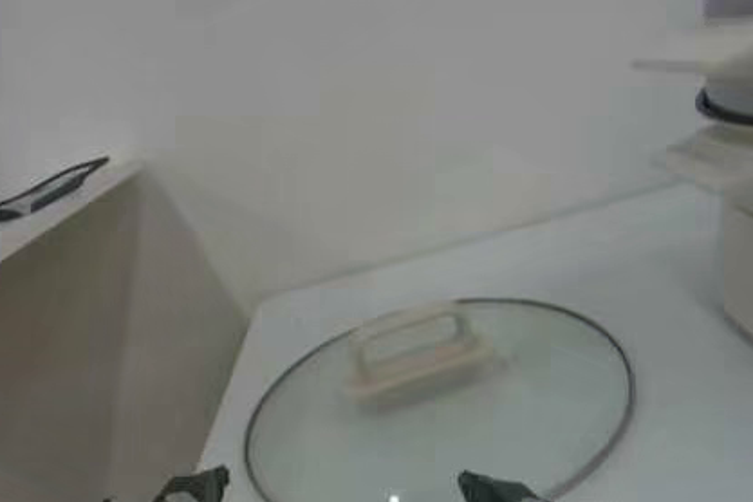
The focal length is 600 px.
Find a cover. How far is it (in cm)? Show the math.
Pixel: (436, 407)
Endpoints: (256, 492), (617, 344)
Span in pixels = √((617 − 256)² + (492 − 344)²) = 390 px
True span ≈ 27.5 cm
Depth = focal length × true span / span in pixels = 600 × 27.5 / 390 = 42.3 cm
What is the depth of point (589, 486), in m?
0.324
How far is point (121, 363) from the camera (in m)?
0.795
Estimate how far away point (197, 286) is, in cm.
73.7
